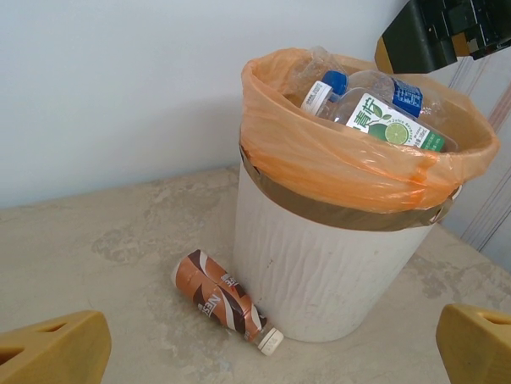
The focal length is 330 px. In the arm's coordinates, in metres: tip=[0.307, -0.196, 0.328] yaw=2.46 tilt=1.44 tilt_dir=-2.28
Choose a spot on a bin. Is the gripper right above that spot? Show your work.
Bin: at (321, 263)
Going straight down, the gripper lands: below the image
Gap right in the image ≈ 0.081 m
Gap up in the image ≈ 0.187 m
Image right, in the arm's axes = (cos(yaw), sin(yaw)) = (cos(2.46), sin(2.46)) = (-0.777, 0.630)
Image up, in the arm's axes = (-sin(yaw), cos(yaw)) = (-0.630, -0.777)
Move = gap right × image right + gap up × image up = 0.081 × (-0.777, 0.630) + 0.187 × (-0.630, -0.777) = (-0.181, -0.094) m
Goal = tip + move = (0.307, -0.196) + (-0.181, -0.094) = (0.126, -0.290) m
Distance to move = √((-0.181)² + (-0.094)²) = 0.204 m
Lined up (within 0.02 m)? 0.204 ≥ 0.02, so no
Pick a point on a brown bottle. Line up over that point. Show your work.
Brown bottle: at (221, 298)
Going straight down, the gripper lands: below the image
Gap right in the image ≈ -0.015 m
Gap up in the image ≈ 0.215 m
Image right, in the arm's axes = (cos(yaw), sin(yaw)) = (cos(2.46), sin(2.46)) = (-0.777, 0.630)
Image up, in the arm's axes = (-sin(yaw), cos(yaw)) = (-0.630, -0.777)
Move = gap right × image right + gap up × image up = -0.015 × (-0.777, 0.630) + 0.215 × (-0.630, -0.777) = (-0.124, -0.177) m
Goal = tip + move = (0.307, -0.196) + (-0.124, -0.177) = (0.183, -0.373) m
Distance to move = √((-0.124)² + (-0.177)²) = 0.216 m
Lined up already (within 0.02 m)? 0.216 ≥ 0.02, so no
